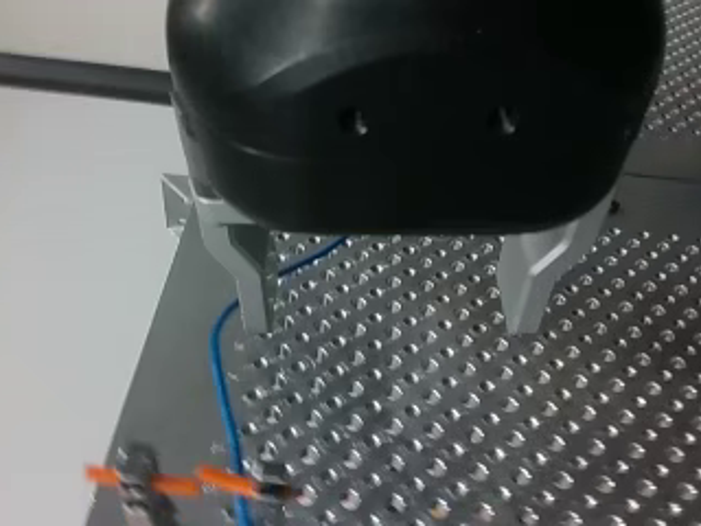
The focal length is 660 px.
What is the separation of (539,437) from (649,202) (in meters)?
0.233

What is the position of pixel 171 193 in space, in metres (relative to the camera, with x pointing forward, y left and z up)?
(0.461, 0.123, 0.048)

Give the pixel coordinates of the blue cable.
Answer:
(222, 380)

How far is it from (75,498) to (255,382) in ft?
0.318

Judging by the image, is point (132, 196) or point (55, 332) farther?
point (132, 196)

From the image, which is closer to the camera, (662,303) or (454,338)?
(454,338)

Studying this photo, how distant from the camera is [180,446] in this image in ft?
1.015

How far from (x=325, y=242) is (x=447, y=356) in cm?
10.8

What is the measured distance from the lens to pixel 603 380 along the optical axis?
1.184 ft

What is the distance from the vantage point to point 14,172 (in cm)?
45.6

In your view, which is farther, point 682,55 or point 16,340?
point 682,55

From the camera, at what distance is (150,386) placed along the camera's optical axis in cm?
33.1

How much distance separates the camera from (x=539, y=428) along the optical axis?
1.100ft

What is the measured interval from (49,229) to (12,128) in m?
0.123

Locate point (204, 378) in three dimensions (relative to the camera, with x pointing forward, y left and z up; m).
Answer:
(0.337, 0.074, -0.059)

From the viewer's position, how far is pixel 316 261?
40.6 cm

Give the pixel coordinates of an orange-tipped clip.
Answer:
(189, 483)

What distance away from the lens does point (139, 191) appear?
0.453 m

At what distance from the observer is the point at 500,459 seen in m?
0.321
